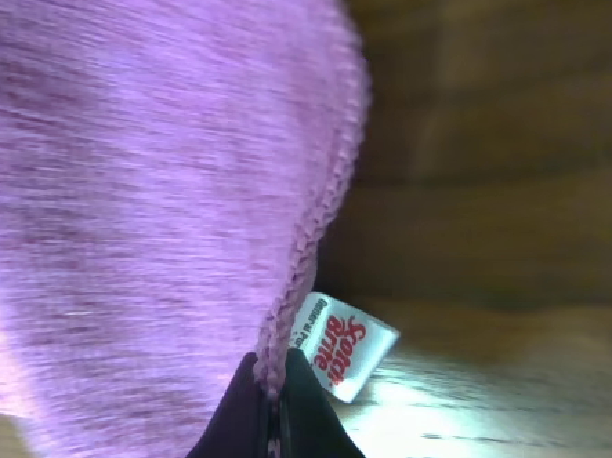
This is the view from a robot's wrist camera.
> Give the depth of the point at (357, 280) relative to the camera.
10.1 cm
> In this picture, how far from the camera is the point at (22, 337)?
12.7 cm
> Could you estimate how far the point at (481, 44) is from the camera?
8.4 cm
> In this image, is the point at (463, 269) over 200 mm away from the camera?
no
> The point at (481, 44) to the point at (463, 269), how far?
4.3 cm
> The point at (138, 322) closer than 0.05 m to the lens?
no
